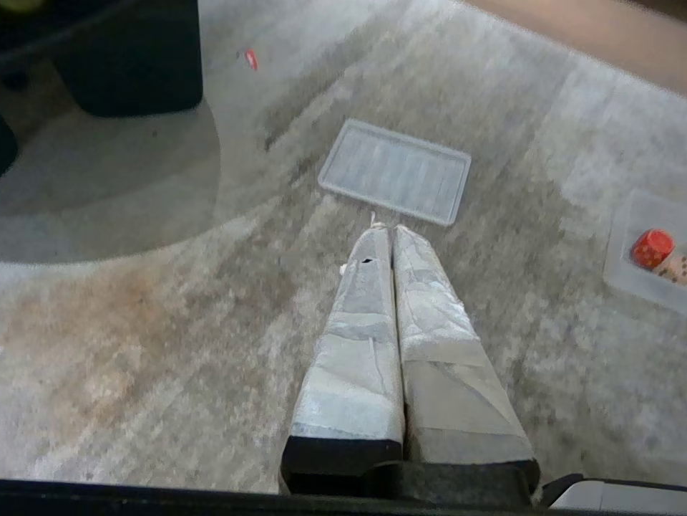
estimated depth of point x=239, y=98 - 100 centimeters
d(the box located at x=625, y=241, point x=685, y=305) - 15 centimeters
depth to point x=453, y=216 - 87 centimeters
